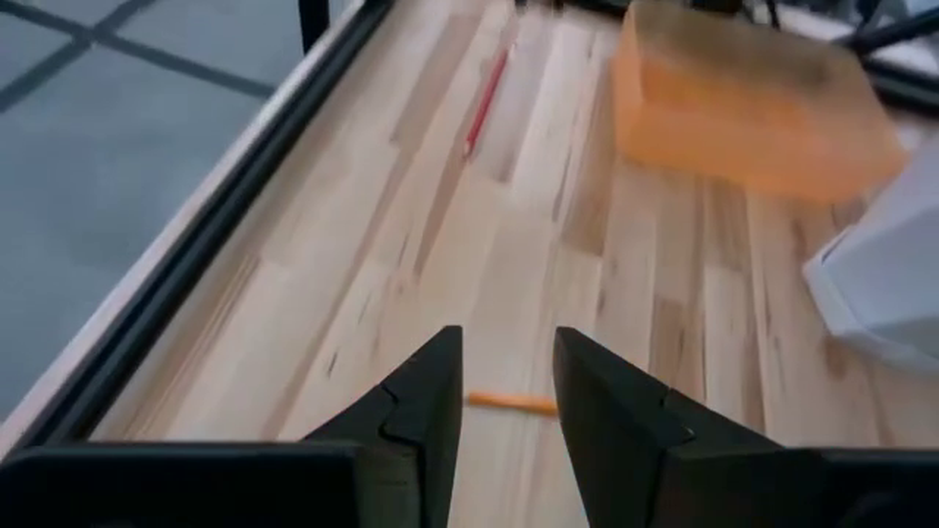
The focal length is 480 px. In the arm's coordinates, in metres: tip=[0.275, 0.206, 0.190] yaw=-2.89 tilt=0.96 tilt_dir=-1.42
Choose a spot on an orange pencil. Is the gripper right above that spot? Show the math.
Orange pencil: at (530, 404)
Spot straight below the gripper: (443, 497)
Offset right in the image ≈ 0.055 m
Offset up in the image ≈ 0.057 m
Image right, in the arm's axes = (cos(yaw), sin(yaw)) = (cos(-2.89), sin(-2.89)) = (-0.969, -0.249)
Image up, in the arm's axes = (-sin(yaw), cos(yaw)) = (0.249, -0.969)
Move = offset right × image right + offset up × image up = 0.055 × (-0.969, -0.249) + 0.057 × (0.249, -0.969) = (-0.039, -0.069) m
Goal = tip + move = (0.275, 0.206) + (-0.039, -0.069) = (0.236, 0.137) m
Length of the move = √((-0.039)² + (-0.069)²) = 0.079 m
Lined up (within 0.02 m)? 0.079 ≥ 0.02, so no
